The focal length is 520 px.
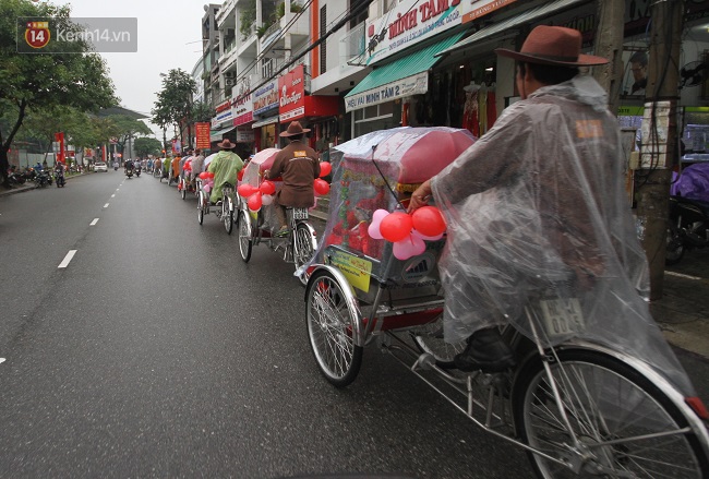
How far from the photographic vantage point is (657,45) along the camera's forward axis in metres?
4.79

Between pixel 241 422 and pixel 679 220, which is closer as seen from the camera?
pixel 241 422

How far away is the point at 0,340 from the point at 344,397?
2.97 meters

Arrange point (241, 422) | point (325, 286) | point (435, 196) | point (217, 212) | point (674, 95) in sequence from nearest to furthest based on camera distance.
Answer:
point (435, 196), point (241, 422), point (325, 286), point (674, 95), point (217, 212)

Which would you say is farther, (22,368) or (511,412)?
(22,368)

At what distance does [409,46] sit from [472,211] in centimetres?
1078

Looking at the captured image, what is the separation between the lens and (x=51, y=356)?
153 inches

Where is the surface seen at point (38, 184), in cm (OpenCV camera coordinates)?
(-1804, -312, 2969)

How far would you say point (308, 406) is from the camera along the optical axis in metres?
3.11

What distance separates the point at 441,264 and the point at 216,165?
8024 mm

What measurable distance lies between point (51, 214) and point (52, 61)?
1220 cm

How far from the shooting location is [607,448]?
6.34 feet

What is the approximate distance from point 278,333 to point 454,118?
8.89 m

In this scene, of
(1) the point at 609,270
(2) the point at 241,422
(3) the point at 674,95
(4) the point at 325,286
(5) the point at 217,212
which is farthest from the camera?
(5) the point at 217,212

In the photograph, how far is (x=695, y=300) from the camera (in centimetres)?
519

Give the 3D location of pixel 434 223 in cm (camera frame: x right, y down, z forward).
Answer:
(38, -8, 249)

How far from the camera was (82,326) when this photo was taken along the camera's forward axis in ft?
15.1

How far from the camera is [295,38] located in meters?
24.3

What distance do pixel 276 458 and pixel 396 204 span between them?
4.89ft

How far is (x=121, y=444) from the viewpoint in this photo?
268cm

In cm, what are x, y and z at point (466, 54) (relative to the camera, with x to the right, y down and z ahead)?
(241, -399, 1118)

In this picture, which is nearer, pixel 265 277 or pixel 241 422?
pixel 241 422

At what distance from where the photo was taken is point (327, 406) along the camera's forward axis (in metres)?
3.11
